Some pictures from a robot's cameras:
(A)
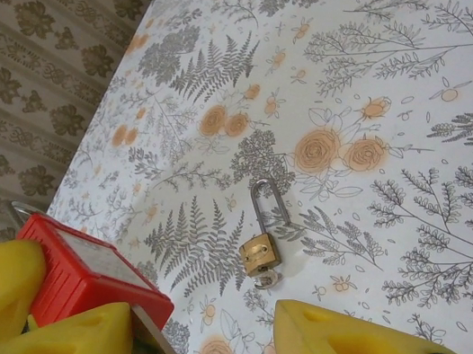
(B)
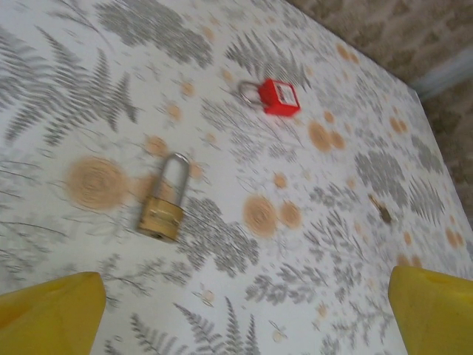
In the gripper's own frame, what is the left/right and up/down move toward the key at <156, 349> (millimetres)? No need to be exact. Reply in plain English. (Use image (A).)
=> Just 12 millimetres left and 7 millimetres down.
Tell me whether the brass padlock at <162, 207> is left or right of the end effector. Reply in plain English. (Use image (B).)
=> That's left.
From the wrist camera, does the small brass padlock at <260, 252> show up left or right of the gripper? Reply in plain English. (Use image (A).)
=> Right, judging by the image.
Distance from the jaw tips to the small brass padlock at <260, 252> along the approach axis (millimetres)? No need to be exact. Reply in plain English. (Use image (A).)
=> Approx. 162 millimetres.
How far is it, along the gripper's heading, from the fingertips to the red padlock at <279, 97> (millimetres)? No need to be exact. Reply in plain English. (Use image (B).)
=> 275 millimetres.
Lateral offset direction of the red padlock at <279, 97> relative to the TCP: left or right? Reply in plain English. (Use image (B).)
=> For the red padlock at <279, 97>, it's right.
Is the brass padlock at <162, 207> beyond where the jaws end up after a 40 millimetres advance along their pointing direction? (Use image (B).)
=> yes
